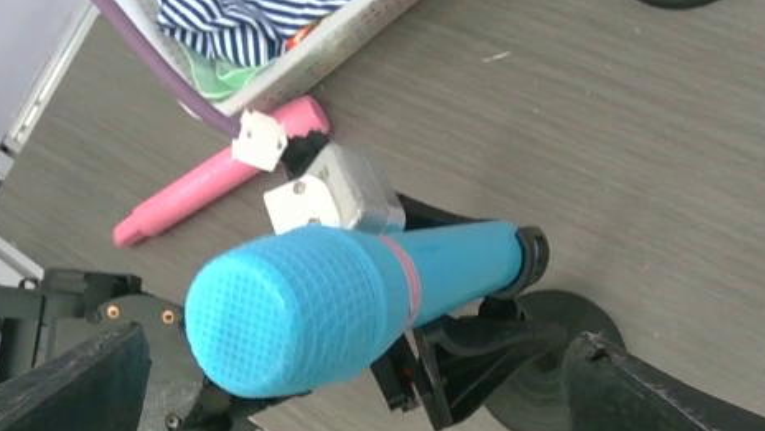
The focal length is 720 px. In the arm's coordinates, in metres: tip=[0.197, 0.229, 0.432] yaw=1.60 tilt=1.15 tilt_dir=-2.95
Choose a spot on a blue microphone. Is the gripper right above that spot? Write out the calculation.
Blue microphone: at (304, 303)
Going straight down, the gripper lands at: (546, 412)
Offset right in the image ≈ -0.024 m
Offset up in the image ≈ 0.016 m
Image right, in the arm's axes = (cos(yaw), sin(yaw)) = (cos(1.60), sin(1.60)) = (-0.029, 1.000)
Image up, in the arm's axes = (-sin(yaw), cos(yaw)) = (-1.000, -0.029)
Move = offset right × image right + offset up × image up = -0.024 × (-0.029, 1.000) + 0.016 × (-1.000, -0.029) = (-0.015, -0.024) m
New position = tip + move = (0.197, 0.229) + (-0.015, -0.024) = (0.182, 0.205) m
Length of the move = √((-0.015)² + (-0.024)²) = 0.028 m
Lined up (within 0.02 m)? 0.028 ≥ 0.02, so no
